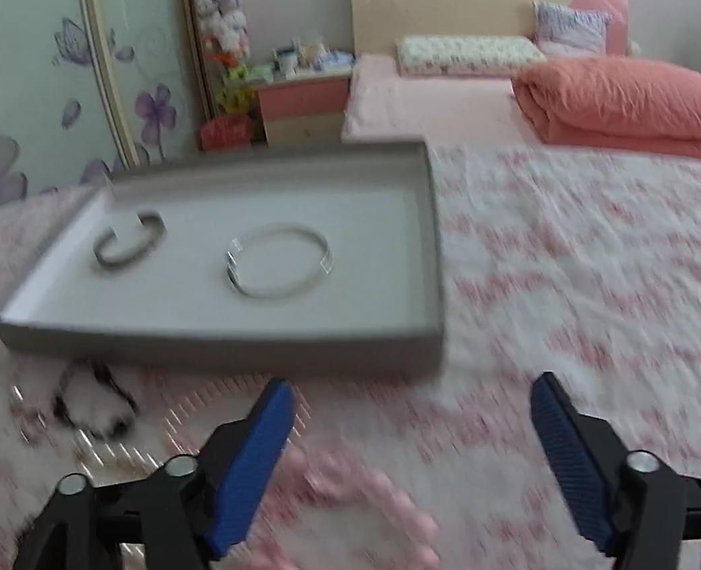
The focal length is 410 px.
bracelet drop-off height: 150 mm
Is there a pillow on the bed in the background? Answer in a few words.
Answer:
Yes, there is.
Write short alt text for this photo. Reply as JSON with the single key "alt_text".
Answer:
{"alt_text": "An open gripper above jewellery on a floral cloth, with a shallow box nearby and a bed in the background."}
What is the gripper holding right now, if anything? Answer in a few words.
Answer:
Nothing, its jaws are empty.
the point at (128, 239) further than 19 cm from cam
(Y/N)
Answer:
Y
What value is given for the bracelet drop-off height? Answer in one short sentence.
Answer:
The bracelet drop-off height is 150 mm.
